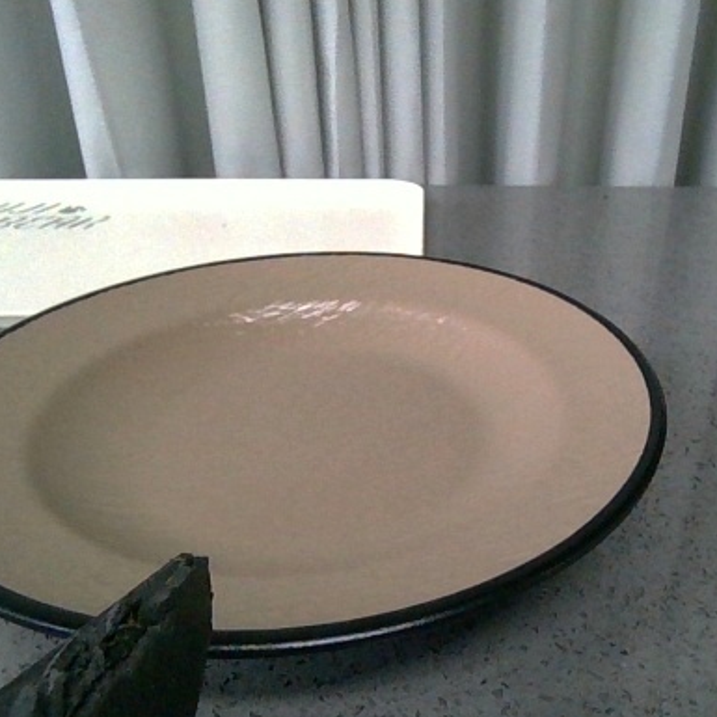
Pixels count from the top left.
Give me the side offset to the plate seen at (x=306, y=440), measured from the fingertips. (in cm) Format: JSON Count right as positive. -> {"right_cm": -5.5}
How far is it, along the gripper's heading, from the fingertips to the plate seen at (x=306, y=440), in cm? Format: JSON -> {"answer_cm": 14.9}
